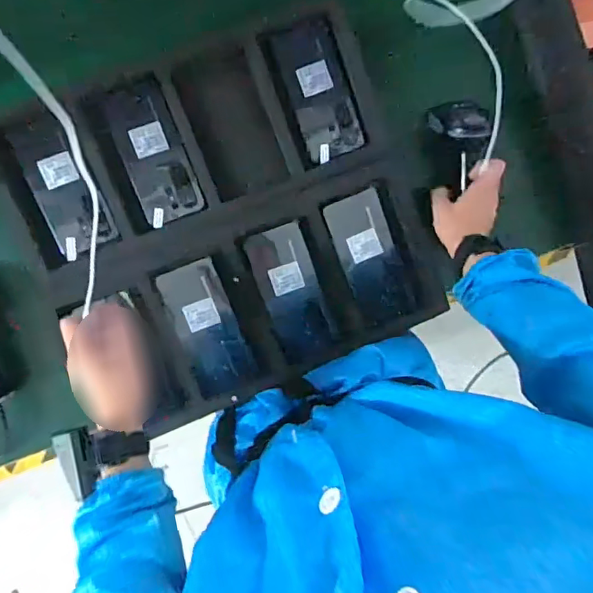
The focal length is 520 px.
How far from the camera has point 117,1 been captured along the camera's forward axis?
614 mm

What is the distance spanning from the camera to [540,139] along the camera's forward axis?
29.55 inches

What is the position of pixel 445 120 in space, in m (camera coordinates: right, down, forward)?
(0.197, -0.233, 0.682)

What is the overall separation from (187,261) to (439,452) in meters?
0.406

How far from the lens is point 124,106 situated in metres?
0.641

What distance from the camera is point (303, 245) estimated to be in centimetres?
67.7

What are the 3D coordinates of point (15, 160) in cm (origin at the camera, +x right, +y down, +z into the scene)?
(-34.8, -16.9, 63.4)

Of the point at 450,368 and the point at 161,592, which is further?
the point at 450,368

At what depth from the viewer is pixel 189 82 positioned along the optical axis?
65.7cm

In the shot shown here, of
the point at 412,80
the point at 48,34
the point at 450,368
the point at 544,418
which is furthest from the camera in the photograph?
the point at 450,368

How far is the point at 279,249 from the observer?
2.214ft

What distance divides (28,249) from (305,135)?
39.2 centimetres

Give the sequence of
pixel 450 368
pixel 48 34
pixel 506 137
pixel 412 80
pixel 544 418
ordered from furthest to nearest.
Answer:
pixel 450 368, pixel 506 137, pixel 412 80, pixel 48 34, pixel 544 418

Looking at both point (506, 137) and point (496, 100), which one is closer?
point (496, 100)

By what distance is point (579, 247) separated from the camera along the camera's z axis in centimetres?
76.7

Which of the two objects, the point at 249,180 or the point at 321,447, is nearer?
the point at 321,447

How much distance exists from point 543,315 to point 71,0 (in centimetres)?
61.6

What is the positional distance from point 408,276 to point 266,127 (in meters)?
0.274

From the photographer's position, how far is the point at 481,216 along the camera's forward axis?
671mm

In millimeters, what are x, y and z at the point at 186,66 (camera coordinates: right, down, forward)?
(-140, -292, 652)

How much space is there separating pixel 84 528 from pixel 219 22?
586 mm

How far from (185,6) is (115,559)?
0.614 meters

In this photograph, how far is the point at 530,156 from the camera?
77.2cm
